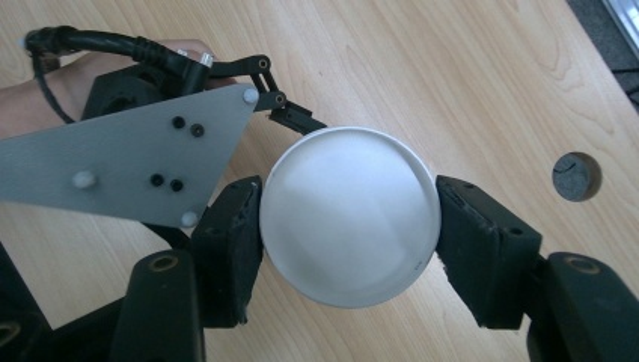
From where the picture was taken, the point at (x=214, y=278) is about 0.071 m away.
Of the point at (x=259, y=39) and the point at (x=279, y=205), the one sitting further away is the point at (x=259, y=39).
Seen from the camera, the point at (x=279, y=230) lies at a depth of 0.092 m.
